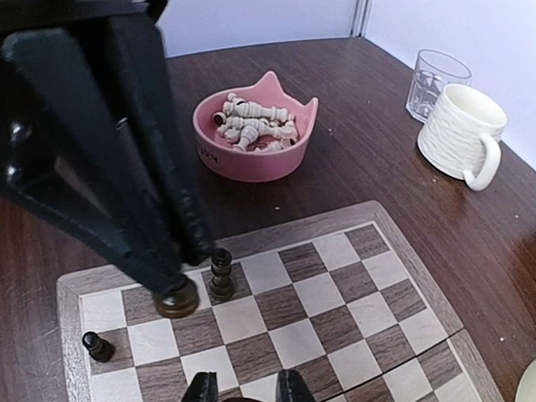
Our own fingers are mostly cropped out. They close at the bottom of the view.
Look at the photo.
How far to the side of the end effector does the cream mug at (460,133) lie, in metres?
Estimate: 0.246 metres to the right.
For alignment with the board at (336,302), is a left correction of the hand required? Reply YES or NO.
NO
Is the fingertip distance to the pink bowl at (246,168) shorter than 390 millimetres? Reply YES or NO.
YES
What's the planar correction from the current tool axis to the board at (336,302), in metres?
You'd move 0.068 metres to the right and 0.076 metres down.
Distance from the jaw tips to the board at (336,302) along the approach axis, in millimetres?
Approximately 128 millimetres.
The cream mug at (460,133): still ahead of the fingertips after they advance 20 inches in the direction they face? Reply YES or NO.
NO
